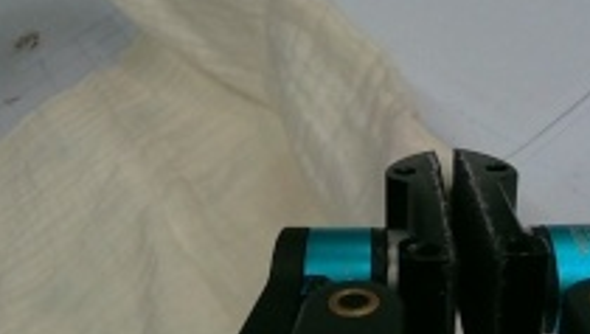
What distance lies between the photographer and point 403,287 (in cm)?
7.5

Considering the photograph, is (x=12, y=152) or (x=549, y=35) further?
(x=12, y=152)

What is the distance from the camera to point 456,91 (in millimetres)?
248

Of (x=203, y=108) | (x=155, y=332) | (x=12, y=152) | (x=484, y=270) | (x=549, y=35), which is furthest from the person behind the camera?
(x=12, y=152)

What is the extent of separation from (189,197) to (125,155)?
2.05 inches

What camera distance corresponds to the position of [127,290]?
0.246 metres

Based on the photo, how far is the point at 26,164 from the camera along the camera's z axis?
0.323 metres

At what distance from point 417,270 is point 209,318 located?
0.161 meters

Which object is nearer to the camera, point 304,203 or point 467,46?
point 304,203

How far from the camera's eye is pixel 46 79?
0.368 meters

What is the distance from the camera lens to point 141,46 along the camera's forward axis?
355 mm

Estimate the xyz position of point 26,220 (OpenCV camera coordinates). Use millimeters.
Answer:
(-120, 24, 295)

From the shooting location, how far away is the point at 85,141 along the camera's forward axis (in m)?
0.317

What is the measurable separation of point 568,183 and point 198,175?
15.3 cm

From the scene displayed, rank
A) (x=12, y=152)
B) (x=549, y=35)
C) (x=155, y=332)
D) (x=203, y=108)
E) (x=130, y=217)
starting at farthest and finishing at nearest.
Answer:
(x=12, y=152) → (x=203, y=108) → (x=130, y=217) → (x=549, y=35) → (x=155, y=332)

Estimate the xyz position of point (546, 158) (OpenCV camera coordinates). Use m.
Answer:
(0.091, -0.003, 0.211)

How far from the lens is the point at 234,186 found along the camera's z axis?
26.0 centimetres

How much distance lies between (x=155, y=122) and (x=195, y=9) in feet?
0.204

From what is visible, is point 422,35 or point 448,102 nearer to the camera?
point 448,102

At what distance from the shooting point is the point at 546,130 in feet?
0.718

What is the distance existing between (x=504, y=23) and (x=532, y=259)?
0.215 m

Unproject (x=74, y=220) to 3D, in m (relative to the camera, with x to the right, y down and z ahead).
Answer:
(-0.095, 0.024, 0.284)
